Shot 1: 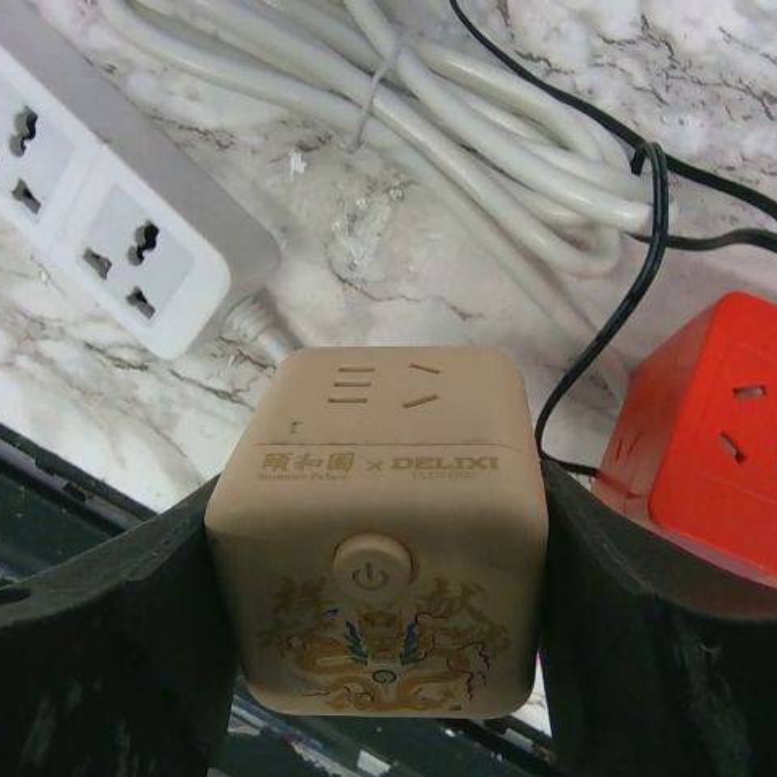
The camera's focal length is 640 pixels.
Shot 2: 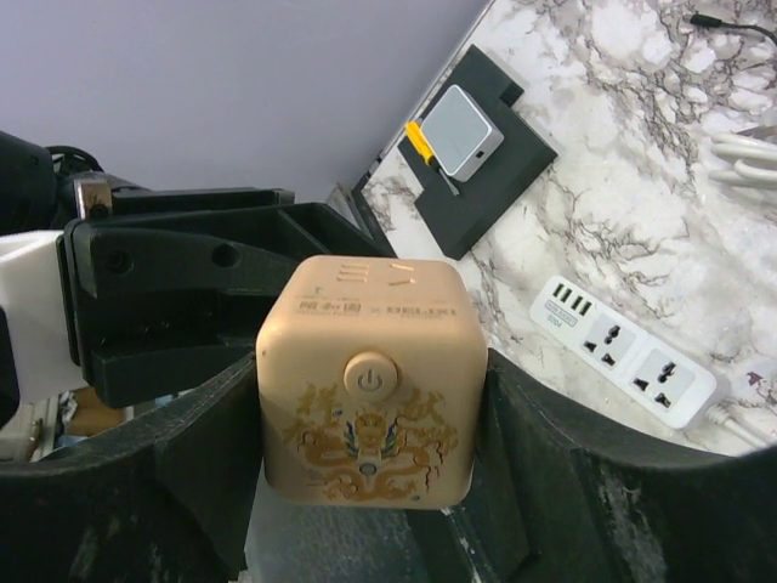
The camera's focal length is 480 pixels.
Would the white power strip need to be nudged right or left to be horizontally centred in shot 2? Left.
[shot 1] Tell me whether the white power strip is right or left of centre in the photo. Left.
